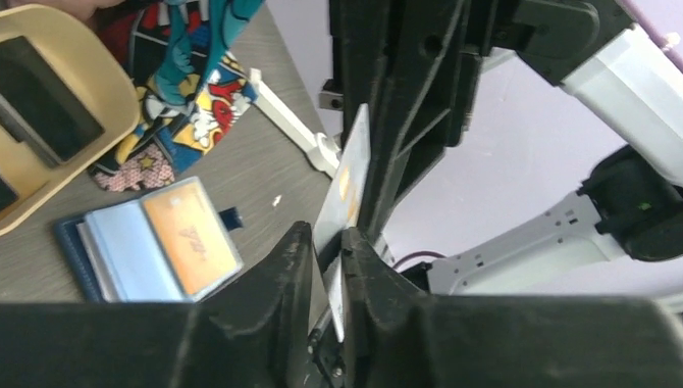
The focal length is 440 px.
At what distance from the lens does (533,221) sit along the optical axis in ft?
1.552

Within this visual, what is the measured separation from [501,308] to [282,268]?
0.071m

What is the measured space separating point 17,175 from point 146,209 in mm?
98

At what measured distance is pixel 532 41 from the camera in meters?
0.248

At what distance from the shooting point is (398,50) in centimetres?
16.8

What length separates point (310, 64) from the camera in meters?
0.806

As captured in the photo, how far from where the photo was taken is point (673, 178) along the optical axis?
0.362 m

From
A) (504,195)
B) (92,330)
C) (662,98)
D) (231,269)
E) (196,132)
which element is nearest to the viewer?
(92,330)

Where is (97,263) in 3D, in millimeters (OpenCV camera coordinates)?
(-165, 47, 294)

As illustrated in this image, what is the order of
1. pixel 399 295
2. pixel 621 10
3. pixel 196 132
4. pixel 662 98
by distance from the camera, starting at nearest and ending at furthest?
pixel 399 295, pixel 621 10, pixel 662 98, pixel 196 132

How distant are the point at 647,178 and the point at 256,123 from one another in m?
0.443

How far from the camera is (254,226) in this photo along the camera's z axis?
49.6 centimetres

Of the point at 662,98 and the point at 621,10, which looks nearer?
the point at 621,10

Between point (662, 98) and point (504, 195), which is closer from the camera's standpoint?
point (662, 98)

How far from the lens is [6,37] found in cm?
28.5

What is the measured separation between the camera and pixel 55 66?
0.319 metres

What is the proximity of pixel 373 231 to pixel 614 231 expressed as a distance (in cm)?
33.7

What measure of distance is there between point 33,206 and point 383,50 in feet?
0.668

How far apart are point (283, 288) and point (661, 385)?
6.6 centimetres

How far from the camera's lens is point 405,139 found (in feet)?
0.610

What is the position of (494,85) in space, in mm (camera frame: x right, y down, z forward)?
(263, -186, 754)

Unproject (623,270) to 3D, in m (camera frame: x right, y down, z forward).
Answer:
(0.488, 0.131, 0.774)

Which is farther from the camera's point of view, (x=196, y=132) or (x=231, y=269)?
(x=196, y=132)
